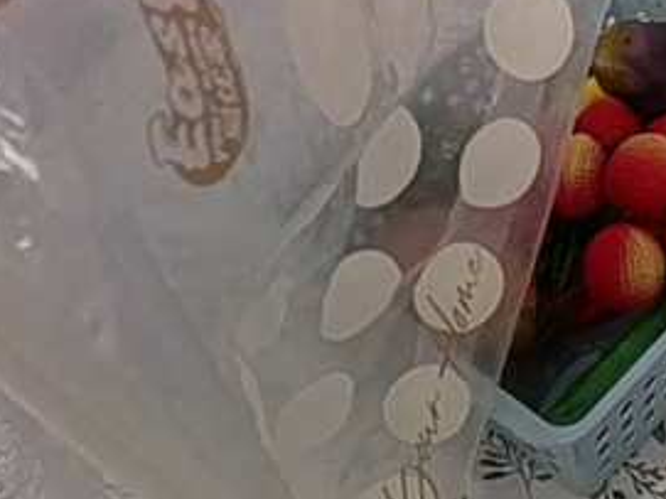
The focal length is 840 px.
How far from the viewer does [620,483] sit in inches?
13.84

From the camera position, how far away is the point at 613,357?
14.10 inches

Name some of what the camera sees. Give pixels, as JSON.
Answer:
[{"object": "brown logo", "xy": [192, 67]}]

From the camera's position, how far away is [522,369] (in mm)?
375

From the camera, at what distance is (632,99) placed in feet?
1.32

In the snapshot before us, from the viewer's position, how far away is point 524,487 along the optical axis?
367 millimetres

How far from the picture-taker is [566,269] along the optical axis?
1.252ft

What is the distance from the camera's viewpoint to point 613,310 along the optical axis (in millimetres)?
337
